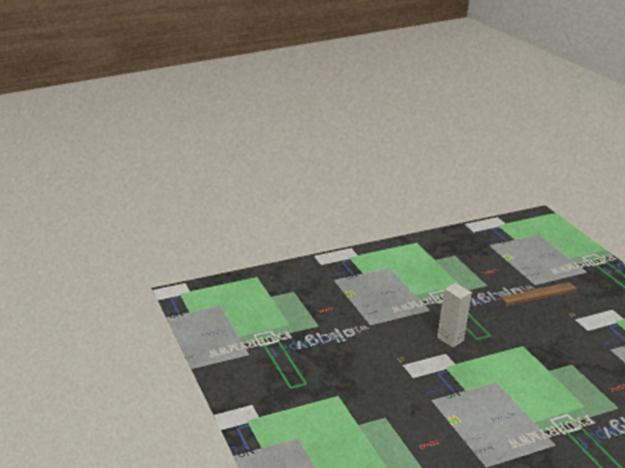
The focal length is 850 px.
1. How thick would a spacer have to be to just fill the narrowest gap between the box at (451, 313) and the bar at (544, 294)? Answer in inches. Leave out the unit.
3
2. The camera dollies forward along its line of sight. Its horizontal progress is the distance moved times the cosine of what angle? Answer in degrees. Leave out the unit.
32
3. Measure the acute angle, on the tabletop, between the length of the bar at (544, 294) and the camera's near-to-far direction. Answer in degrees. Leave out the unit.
67
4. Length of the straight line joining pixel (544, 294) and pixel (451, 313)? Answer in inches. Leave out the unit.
5
